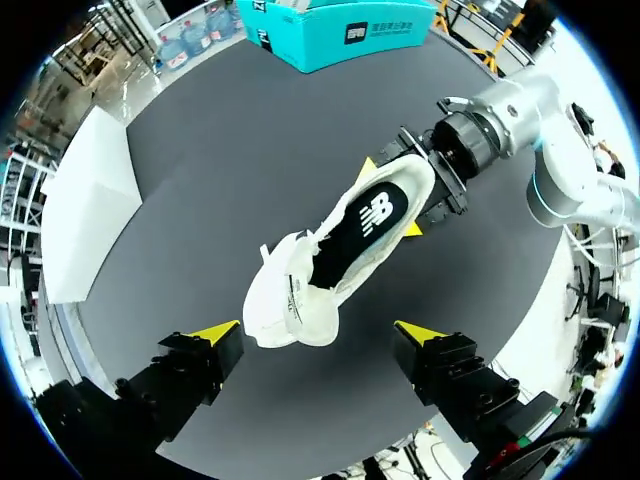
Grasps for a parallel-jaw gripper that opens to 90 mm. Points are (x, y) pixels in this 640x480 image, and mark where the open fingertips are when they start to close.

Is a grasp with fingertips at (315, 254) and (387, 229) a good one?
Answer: No

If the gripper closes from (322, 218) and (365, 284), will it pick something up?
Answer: Yes

